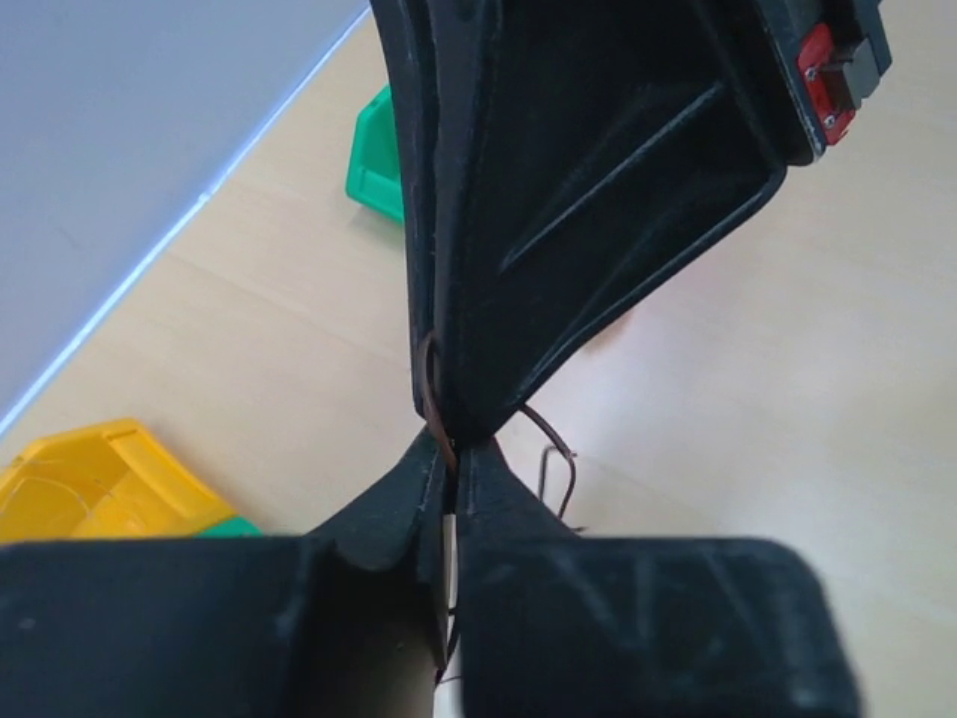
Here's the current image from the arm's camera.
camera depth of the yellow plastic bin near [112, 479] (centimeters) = 42.3
